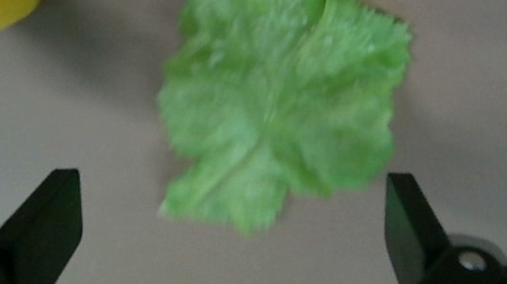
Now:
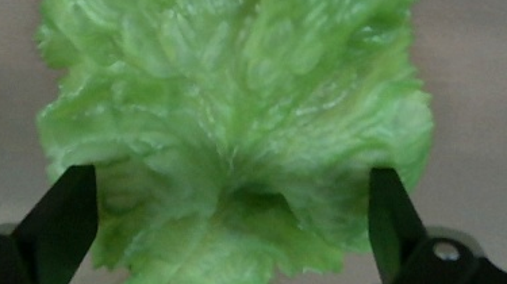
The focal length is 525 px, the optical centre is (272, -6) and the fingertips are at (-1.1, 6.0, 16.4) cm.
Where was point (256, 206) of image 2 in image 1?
[281, 148]
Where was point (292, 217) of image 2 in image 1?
[303, 160]
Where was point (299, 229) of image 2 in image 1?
[306, 169]
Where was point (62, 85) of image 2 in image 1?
[184, 46]
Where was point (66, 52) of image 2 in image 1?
[194, 26]
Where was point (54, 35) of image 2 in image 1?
[190, 15]
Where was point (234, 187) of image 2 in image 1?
[270, 133]
